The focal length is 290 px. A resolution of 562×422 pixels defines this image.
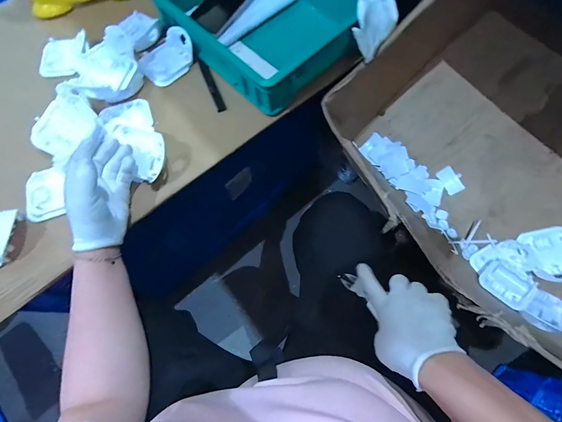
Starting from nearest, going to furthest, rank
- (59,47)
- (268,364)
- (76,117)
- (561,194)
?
1. (268,364)
2. (76,117)
3. (59,47)
4. (561,194)

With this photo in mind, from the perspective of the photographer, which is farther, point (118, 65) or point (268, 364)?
point (118, 65)

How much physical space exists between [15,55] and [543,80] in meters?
1.140

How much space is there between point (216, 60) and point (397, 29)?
317 millimetres

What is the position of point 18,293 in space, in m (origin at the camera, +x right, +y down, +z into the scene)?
(-0.368, 0.115, 0.407)

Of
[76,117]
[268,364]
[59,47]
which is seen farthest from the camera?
[59,47]

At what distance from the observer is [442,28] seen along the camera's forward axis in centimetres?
62.7

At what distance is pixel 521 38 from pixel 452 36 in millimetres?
125

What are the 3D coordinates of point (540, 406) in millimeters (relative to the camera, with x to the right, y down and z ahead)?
(566, 426, 636)

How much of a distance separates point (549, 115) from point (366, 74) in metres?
0.380

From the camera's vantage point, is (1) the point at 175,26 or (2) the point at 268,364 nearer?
(2) the point at 268,364

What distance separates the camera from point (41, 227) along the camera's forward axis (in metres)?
0.434

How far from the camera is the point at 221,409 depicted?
27.0cm

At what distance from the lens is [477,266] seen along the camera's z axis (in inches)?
25.14

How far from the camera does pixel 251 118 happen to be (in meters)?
0.499

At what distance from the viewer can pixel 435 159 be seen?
0.704m

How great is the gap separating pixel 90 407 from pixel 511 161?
857 mm

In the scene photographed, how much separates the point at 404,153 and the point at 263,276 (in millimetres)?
547

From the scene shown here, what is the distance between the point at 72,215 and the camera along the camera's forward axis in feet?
1.247

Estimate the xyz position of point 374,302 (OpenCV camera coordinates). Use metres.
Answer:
(0.130, 0.127, 0.404)

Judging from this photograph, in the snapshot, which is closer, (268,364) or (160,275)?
(268,364)

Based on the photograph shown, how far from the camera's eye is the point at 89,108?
0.478 meters

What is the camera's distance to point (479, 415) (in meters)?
0.269
